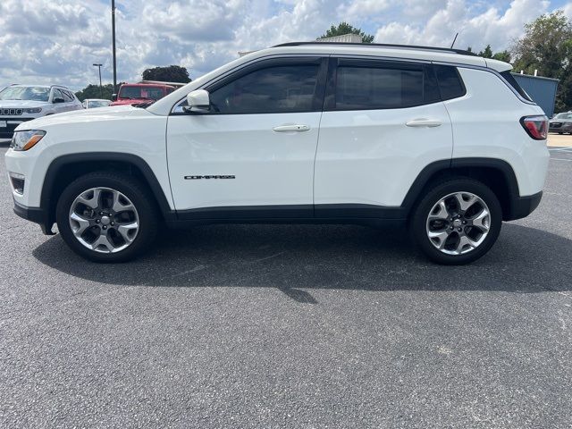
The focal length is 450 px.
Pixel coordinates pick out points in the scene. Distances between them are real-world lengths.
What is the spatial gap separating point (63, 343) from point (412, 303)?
2404 mm

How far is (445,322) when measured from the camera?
10.1 feet

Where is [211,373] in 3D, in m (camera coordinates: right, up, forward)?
(-0.42, -0.88, 2.49)

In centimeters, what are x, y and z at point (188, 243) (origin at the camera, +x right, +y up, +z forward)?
(-102, -30, 465)

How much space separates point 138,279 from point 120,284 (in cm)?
16

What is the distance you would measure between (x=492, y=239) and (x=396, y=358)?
1.95 m

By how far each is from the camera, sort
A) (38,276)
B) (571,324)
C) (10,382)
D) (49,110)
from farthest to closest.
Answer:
(49,110) > (38,276) > (571,324) > (10,382)

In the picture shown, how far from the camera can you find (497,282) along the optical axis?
3768mm

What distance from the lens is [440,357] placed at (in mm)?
2670

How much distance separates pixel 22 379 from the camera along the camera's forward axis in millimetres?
2404

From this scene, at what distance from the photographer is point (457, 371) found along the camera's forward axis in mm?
2543

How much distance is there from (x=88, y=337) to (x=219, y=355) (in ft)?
2.88

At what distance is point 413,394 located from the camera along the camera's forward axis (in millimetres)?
2336

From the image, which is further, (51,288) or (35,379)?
(51,288)

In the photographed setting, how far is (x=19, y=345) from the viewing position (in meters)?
2.73

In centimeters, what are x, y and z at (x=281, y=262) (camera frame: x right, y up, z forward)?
(-4, -44, 415)

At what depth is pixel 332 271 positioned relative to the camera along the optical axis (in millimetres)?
3953

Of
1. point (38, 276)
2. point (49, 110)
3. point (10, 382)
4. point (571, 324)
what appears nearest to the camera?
point (10, 382)

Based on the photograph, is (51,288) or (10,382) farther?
(51,288)

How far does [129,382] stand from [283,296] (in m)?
1.36

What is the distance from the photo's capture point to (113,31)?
23.2 m

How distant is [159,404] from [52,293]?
1711 mm

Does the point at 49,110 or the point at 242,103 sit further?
the point at 49,110
